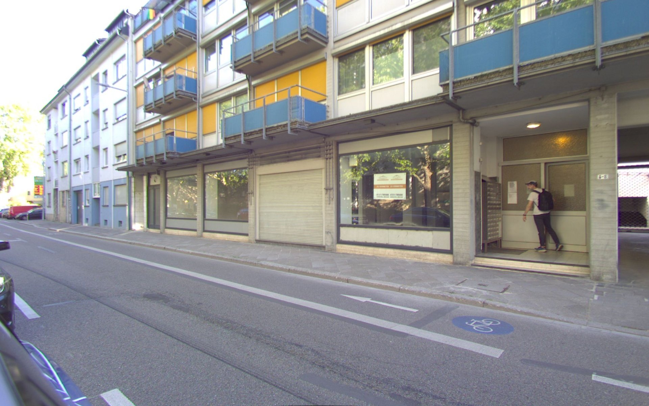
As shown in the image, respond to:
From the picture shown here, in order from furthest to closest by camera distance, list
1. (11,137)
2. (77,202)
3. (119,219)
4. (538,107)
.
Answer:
(11,137)
(77,202)
(119,219)
(538,107)

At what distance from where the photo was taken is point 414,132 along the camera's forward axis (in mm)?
8802

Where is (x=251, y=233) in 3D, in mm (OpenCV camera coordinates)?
(-2622, 1198, 13073)

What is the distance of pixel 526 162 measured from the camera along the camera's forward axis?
9.12 metres

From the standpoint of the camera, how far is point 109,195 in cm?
2410

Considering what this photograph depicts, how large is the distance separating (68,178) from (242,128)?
2987 centimetres

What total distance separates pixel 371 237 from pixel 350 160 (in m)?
2.44

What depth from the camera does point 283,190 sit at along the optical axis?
39.7ft

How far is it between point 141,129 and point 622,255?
22.1 m

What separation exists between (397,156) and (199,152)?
8095 mm

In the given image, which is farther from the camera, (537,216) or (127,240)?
(127,240)

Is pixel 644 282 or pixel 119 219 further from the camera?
pixel 119 219

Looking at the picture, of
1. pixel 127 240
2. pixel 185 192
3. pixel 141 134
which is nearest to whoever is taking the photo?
pixel 127 240

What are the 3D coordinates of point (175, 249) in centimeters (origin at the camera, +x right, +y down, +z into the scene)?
(-540, 172, 1263)

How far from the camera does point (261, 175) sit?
42.4ft

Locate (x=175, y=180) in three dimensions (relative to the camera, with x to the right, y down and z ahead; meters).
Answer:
(-8.07, -1.14, 18.87)

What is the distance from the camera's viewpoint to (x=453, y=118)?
8010 mm

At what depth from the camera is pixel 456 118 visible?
796 centimetres

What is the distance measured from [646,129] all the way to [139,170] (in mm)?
22057

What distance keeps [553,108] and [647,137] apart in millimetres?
5191

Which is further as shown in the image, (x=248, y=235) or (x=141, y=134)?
(x=141, y=134)

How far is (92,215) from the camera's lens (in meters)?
27.2

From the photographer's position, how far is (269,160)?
12.6 m
